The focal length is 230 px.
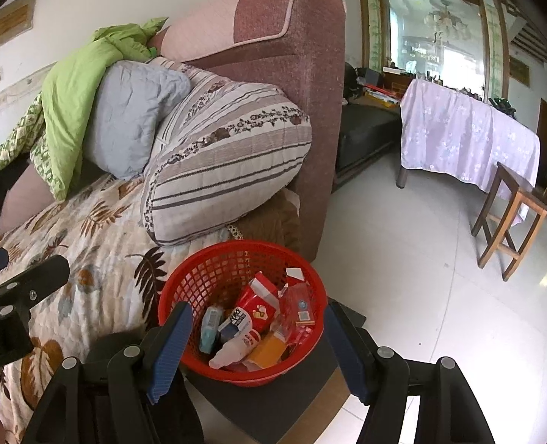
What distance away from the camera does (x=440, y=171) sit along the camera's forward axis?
1226mm

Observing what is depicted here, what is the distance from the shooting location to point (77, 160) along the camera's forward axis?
0.549 meters

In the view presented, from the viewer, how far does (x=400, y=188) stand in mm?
1436

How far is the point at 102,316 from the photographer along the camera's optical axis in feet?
0.849

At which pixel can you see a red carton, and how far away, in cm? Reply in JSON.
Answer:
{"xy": [256, 304], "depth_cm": 32.9}

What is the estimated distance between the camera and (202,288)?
1.130 feet

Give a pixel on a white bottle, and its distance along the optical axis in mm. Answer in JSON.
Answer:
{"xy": [233, 350], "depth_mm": 266}

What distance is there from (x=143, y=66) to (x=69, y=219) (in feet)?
1.569

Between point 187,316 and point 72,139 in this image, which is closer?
point 187,316

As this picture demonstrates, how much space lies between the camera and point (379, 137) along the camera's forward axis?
1.372 meters

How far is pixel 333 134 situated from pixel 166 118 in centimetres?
45.5

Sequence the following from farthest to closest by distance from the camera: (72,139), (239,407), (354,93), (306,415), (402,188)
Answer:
(354,93) → (402,188) → (72,139) → (306,415) → (239,407)

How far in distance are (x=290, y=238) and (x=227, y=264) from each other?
165mm

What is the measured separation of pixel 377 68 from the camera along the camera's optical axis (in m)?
2.294

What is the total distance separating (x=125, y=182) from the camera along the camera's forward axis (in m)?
0.601

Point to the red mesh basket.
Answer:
(201,272)

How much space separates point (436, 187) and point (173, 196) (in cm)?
186.2

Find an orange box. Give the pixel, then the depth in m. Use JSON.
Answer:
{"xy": [268, 350], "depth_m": 0.252}

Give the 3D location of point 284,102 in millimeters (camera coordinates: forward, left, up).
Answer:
(336, -20, 191)

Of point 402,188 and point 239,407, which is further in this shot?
point 402,188

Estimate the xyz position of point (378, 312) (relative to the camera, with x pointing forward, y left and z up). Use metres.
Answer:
(0.706, -0.372, -0.306)
